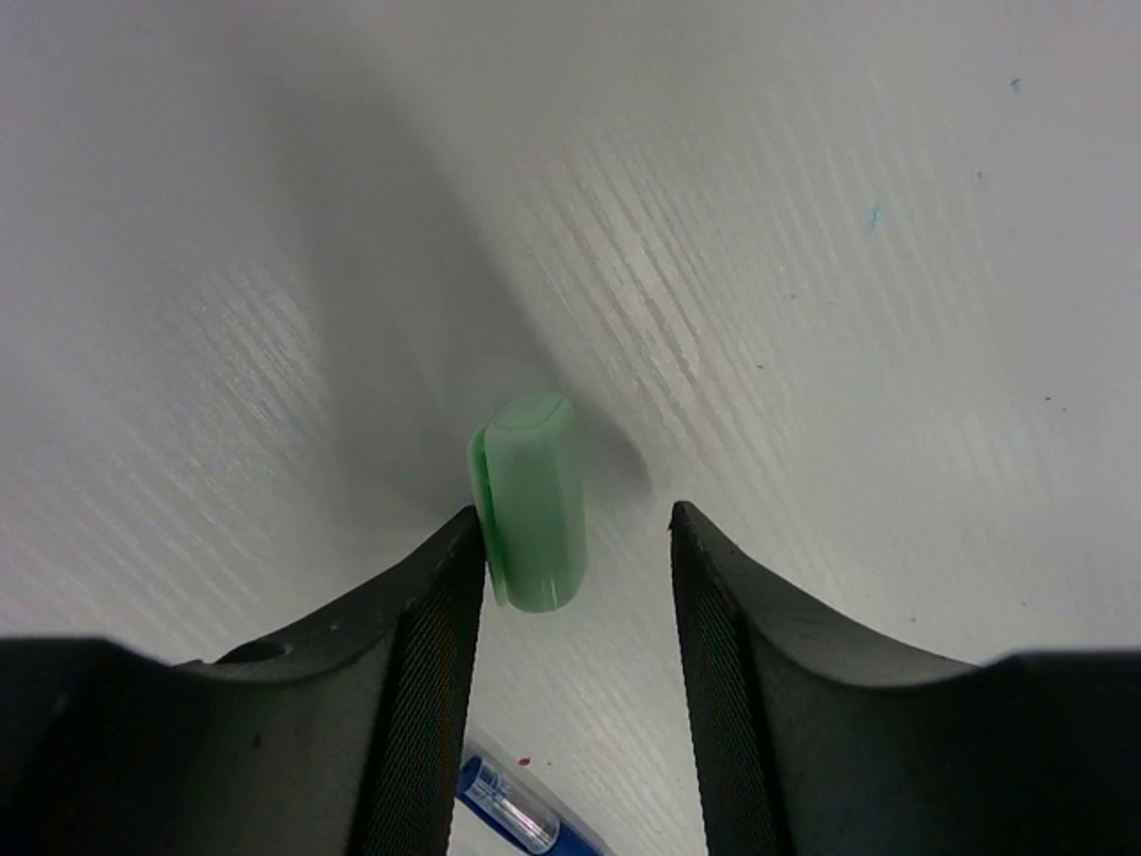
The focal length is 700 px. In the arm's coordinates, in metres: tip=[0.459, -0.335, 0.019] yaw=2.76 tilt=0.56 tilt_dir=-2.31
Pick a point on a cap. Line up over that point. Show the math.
Cap: at (530, 503)
Spot straight below the gripper: (573, 518)
Error right in the picture ≈ -0.010 m
Error up in the picture ≈ 0.009 m
Picture right, in the arm's axes = (cos(yaw), sin(yaw)) = (cos(2.76), sin(2.76)) = (-0.928, 0.372)
Picture up, in the arm's axes = (-sin(yaw), cos(yaw)) = (-0.372, -0.928)
Move = error right × picture right + error up × picture up = -0.010 × (-0.928, 0.372) + 0.009 × (-0.372, -0.928) = (0.006, -0.012) m
New position = tip + move = (0.459, -0.335) + (0.006, -0.012) = (0.465, -0.347) m
Length of the move = √(0.006² + (-0.012)²) = 0.013 m
Already lined up (within 0.02 m)? 0.013 < 0.02, so yes
